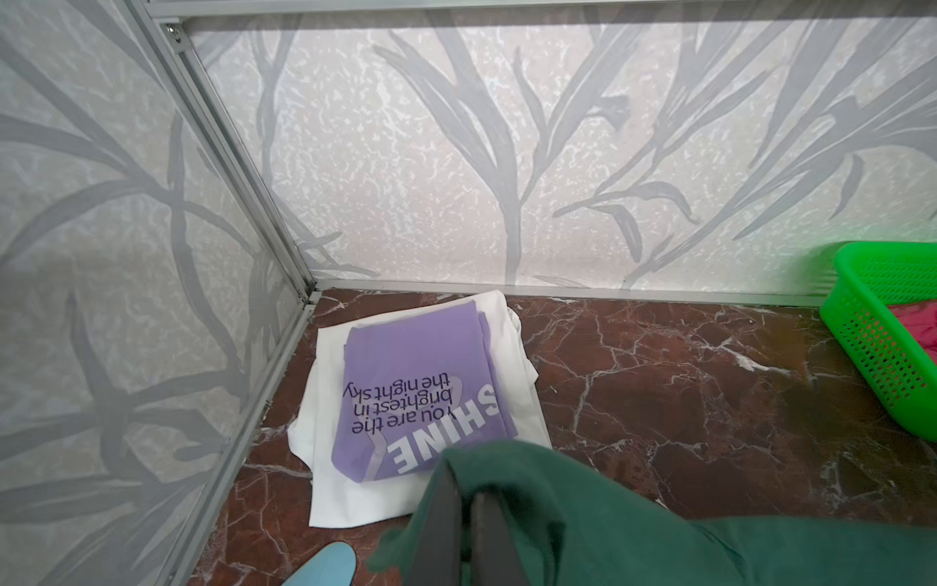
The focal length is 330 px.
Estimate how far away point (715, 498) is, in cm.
36.7
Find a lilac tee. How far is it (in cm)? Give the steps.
Location: (421, 393)
Edge pixels: (341, 410), (494, 375)
Apparent size = √((494 - 341)² + (410 - 375)²) = 157 px
Real size ≈ 18.8 cm
Distance from the camera = focal length × real size / apparent size = 330 × 18.8 / 157 = 39.5 cm
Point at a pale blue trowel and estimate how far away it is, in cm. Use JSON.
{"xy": [330, 562], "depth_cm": 33.8}
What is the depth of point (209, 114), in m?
0.398
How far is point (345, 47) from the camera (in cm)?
36.3
